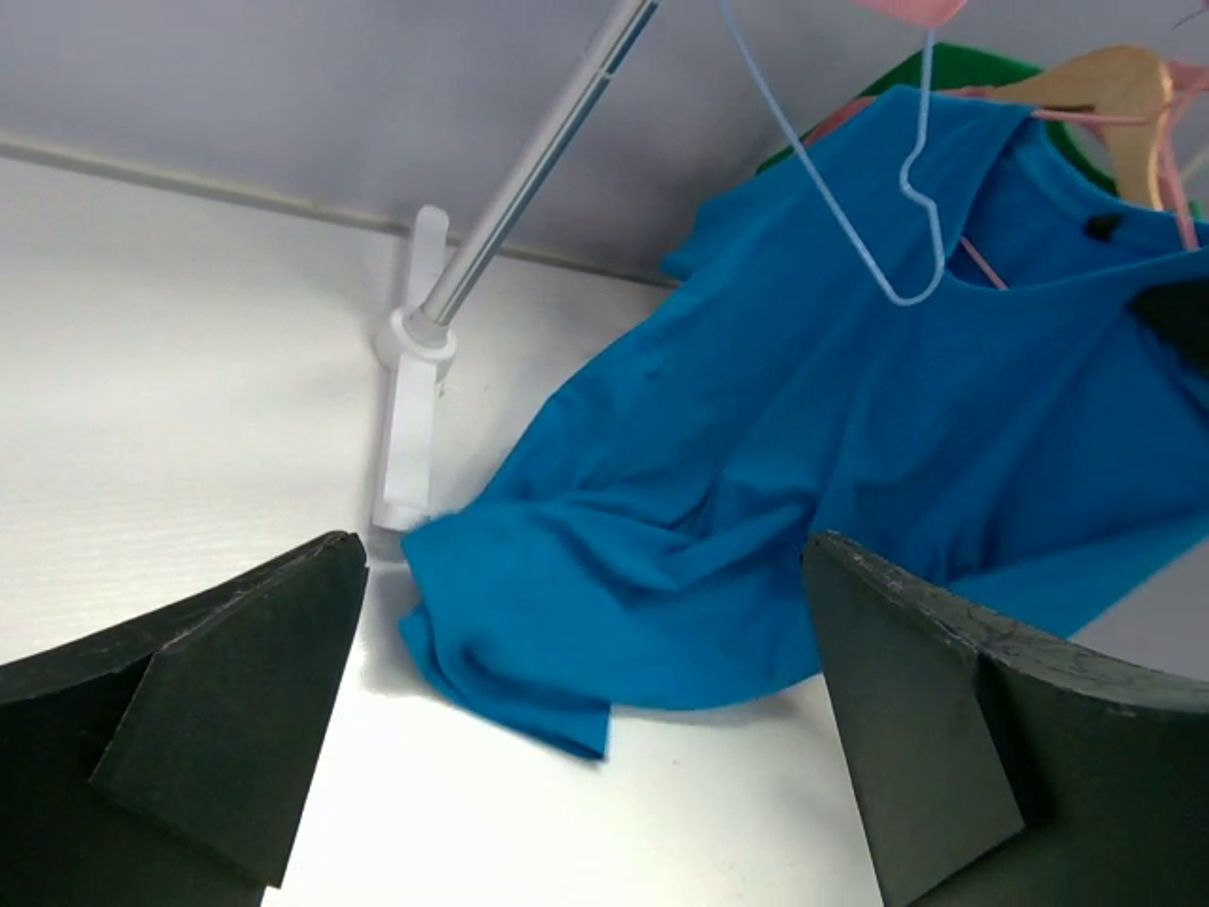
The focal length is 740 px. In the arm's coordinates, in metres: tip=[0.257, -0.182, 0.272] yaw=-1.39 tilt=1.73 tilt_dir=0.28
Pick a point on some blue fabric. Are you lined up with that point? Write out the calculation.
Blue fabric: pixel (1009, 443)
Spot straight below the gripper: below the picture
Offset right in the picture ≈ 0.301 m
Offset up in the picture ≈ 0.247 m
Picture right, in the arm's axes = (cos(yaw), sin(yaw)) = (cos(-1.39), sin(-1.39)) = (0.180, -0.984)
Picture up, in the arm's axes = (-sin(yaw), cos(yaw)) = (0.984, 0.180)
Move = offset right * picture right + offset up * picture up = 0.301 * (0.180, -0.984) + 0.247 * (0.984, 0.180) = (0.297, -0.252) m
New position = tip + move = (0.257, -0.182) + (0.297, -0.252) = (0.554, -0.434) m
Length of the move = sqrt(0.297^2 + (-0.252)^2) = 0.390 m
Lined up (within 0.02 m)? 0.390 >= 0.02, so no
